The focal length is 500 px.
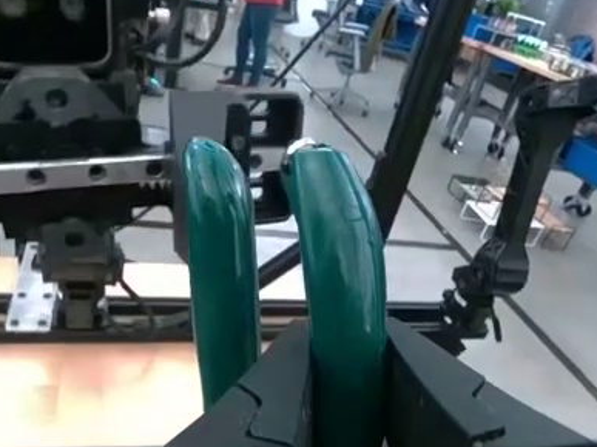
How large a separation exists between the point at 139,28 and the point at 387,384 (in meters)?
0.168

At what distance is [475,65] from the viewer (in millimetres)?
5076

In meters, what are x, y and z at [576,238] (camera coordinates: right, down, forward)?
(2.140, 0.116, 3.865)

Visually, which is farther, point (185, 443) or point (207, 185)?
point (207, 185)

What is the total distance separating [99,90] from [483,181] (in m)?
4.225

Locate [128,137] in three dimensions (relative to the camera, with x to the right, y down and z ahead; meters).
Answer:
(-0.063, -0.032, 0.187)

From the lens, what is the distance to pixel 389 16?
5207 mm

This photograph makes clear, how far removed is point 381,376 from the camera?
0.283 feet

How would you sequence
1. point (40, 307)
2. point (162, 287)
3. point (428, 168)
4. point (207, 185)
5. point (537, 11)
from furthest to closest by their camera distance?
point (537, 11) → point (428, 168) → point (162, 287) → point (40, 307) → point (207, 185)

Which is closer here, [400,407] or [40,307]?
[400,407]

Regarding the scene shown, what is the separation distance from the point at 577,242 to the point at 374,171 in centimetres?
375.2

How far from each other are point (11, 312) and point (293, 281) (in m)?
0.419

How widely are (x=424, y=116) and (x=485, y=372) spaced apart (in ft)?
6.140

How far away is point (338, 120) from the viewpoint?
4755 mm

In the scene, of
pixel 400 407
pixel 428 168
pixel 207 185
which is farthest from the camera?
pixel 428 168

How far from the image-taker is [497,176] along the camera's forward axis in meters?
4.532

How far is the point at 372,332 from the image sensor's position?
89mm

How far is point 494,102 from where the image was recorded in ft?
17.637

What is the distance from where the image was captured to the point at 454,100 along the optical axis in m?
5.361

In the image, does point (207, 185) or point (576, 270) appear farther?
point (576, 270)

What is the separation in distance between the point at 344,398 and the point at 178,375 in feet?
1.861

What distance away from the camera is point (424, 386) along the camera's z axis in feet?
0.236

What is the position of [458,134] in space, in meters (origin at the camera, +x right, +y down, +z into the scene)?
(1.594, -0.876, 5.043)
